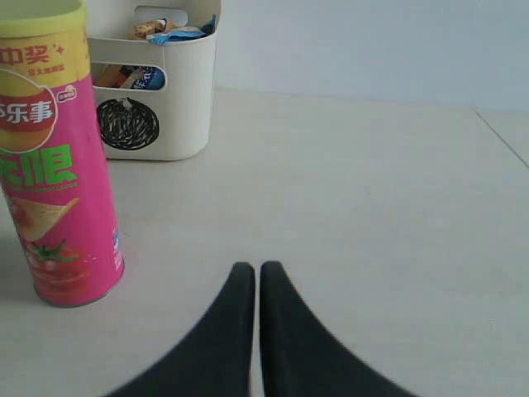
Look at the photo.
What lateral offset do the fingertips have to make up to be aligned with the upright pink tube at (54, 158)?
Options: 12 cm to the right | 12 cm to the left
12 cm to the left

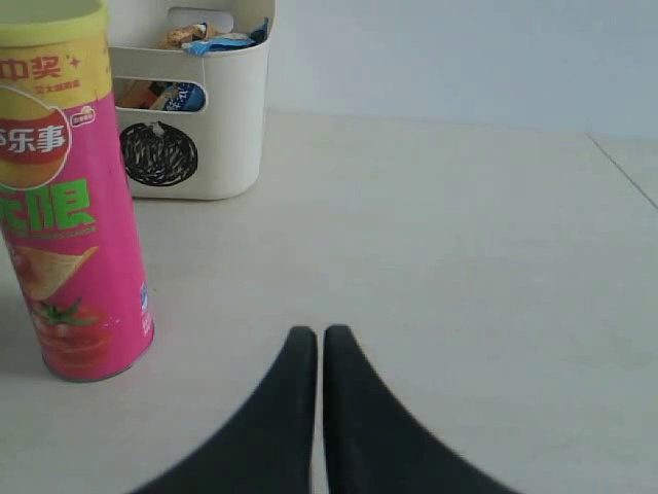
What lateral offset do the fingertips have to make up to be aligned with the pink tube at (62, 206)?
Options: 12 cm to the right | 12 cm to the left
12 cm to the left

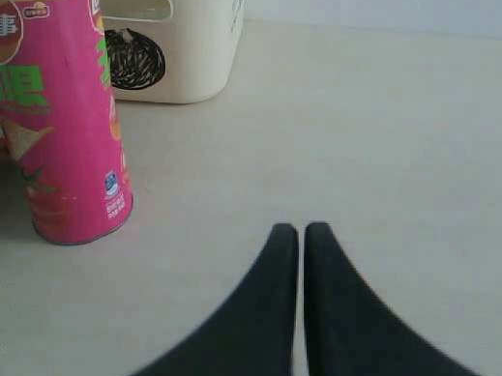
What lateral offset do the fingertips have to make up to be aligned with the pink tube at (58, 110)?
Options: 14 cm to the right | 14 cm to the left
14 cm to the left

